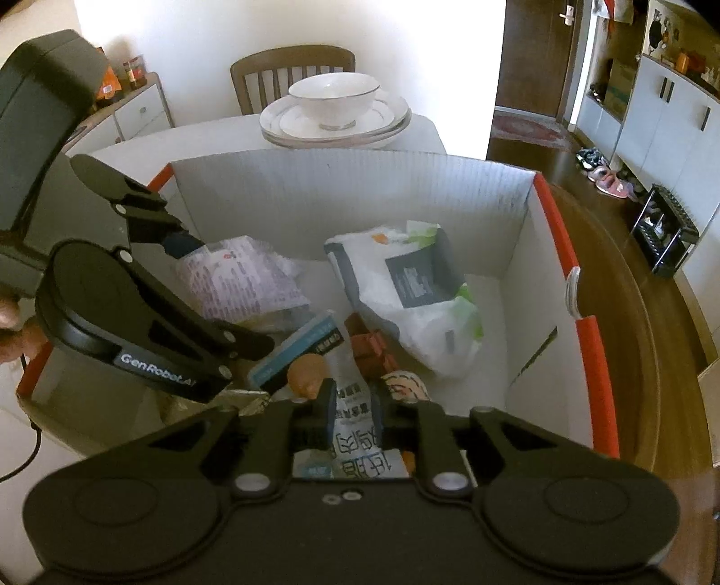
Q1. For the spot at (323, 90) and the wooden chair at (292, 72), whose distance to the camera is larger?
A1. The wooden chair at (292, 72) lies farther out.

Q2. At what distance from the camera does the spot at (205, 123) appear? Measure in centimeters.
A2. Roughly 53.5 cm.

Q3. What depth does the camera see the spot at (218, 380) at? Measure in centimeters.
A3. 12.6 cm from the camera.

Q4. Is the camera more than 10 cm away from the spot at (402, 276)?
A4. yes

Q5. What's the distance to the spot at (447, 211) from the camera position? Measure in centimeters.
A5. Roughly 22.6 cm.

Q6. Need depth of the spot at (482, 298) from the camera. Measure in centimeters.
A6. About 25.7 cm.

